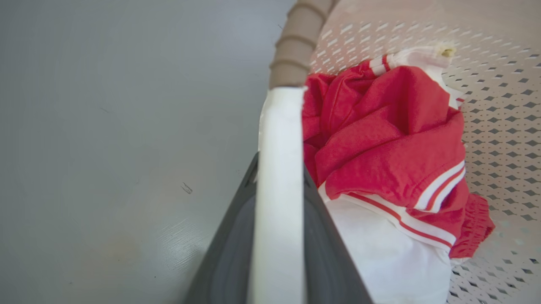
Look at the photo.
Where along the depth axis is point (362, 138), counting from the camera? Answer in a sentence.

The camera sees point (362, 138) at a depth of 13.9 centimetres.

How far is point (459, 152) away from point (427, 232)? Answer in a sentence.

A straight line from point (459, 152) to point (427, 232) would be 6.2 centimetres long.

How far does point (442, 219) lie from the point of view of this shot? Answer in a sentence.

The distance between the camera and point (442, 219) comes out to 14.9 centimetres.

